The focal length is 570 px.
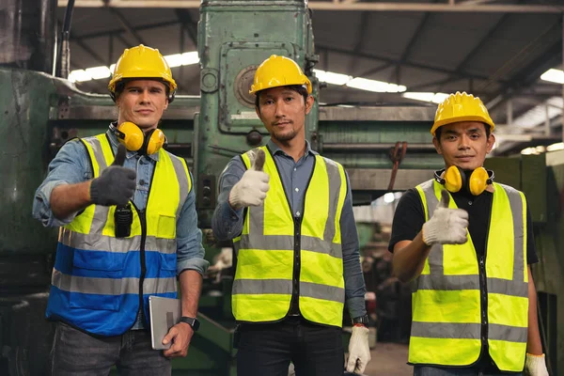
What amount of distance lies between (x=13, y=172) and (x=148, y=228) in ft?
5.31

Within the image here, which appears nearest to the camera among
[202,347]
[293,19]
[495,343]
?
[495,343]

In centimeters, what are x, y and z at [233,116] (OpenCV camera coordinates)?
(-25, -37, 288)

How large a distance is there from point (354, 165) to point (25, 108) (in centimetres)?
181

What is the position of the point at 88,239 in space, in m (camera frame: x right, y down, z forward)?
(-0.55, 0.15, 1.61)

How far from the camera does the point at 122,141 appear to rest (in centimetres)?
169

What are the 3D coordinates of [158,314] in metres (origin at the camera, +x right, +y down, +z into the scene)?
(-0.36, 0.36, 1.63)

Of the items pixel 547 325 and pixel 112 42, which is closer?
pixel 547 325

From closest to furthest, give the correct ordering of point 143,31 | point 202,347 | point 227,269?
point 202,347 → point 227,269 → point 143,31

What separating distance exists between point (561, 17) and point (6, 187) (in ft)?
23.2

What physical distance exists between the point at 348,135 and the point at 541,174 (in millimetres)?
1487

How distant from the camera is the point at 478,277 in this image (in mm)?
1742

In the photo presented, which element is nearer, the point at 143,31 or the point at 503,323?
the point at 503,323

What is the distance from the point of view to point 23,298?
2.93 meters

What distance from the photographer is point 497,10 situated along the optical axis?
7.12 meters

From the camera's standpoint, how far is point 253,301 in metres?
1.78

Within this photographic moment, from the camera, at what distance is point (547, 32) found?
24.9 feet

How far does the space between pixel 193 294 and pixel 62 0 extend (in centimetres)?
654

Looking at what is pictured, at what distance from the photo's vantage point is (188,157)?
10.7 feet

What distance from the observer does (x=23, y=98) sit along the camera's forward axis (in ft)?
9.88

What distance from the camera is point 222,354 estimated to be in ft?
11.6

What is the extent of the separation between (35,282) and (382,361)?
3.74m
